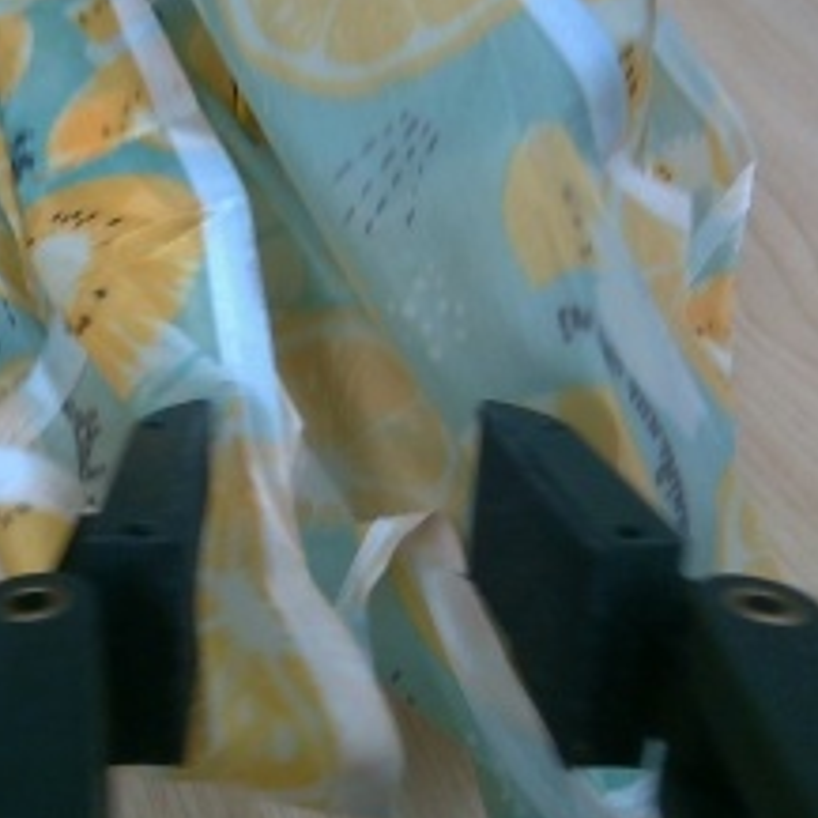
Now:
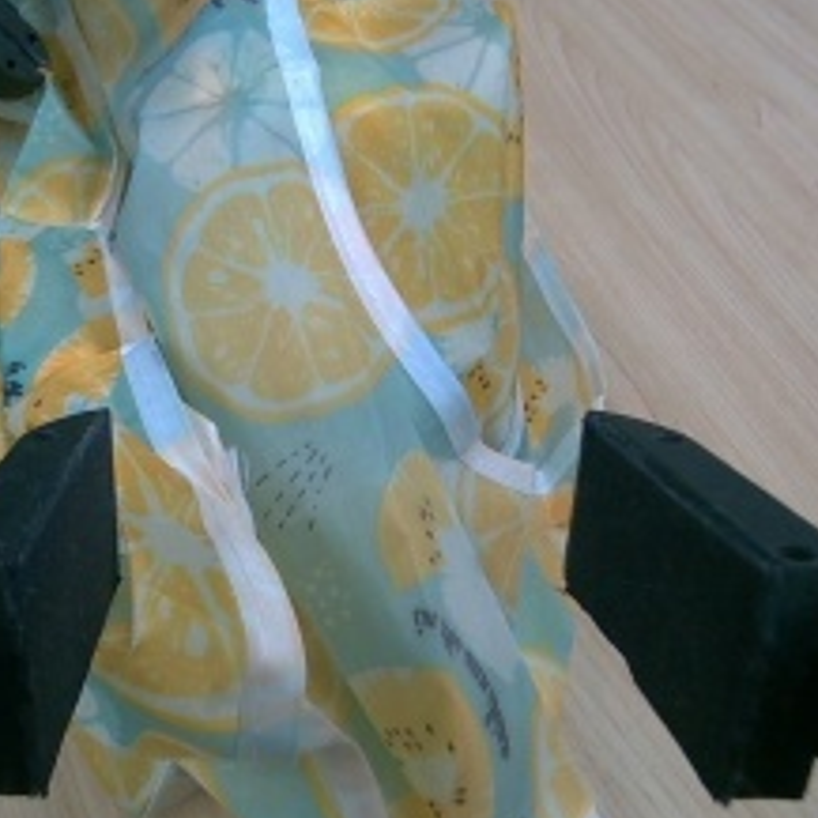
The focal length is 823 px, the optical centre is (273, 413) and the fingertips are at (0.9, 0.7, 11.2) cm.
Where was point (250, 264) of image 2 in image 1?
out of view
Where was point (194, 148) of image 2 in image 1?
out of view
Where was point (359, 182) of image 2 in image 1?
out of view
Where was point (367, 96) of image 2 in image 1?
out of view
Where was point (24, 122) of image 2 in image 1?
out of view
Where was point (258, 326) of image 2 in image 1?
out of view
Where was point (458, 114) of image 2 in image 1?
out of view
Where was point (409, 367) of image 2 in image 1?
[539, 16]
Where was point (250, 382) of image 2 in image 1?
[324, 45]
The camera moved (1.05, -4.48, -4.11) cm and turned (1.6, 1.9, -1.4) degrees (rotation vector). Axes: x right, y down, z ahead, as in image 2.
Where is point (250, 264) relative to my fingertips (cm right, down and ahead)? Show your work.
Same point in image 1: out of view, so can't triangulate
Depth ≈ 16.1 cm
Right of the camera = (x − centre x) × depth / focal length = (250 − 273) × 16.1 / 823 = -0.4 cm
Down from the camera = (y − centre y) × depth / focal length = (264 − 413) × 16.1 / 823 = -2.9 cm
From the fingertips = (right, down, depth) − fingertips = (-0.4, -2.9, 16.1) − (0.9, 0.7, 11.2) = (-1.3, -3.6, 4.9) cm
Would the fingertips close on that exact spot? no
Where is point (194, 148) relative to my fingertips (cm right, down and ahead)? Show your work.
Same point in image 1: out of view, so can't triangulate
Depth ≈ 16.9 cm
Right of the camera = (x − centre x) × depth / focal length = (194 − 273) × 16.9 / 823 = -1.6 cm
Down from the camera = (y − centre y) × depth / focal length = (148 − 413) × 16.9 / 823 = -5.4 cm
From the fingertips = (right, down, depth) − fingertips = (-1.6, -5.4, 16.9) − (0.9, 0.7, 11.2) = (-2.5, -6.1, 5.7) cm
Would the fingertips close on that exact spot? no
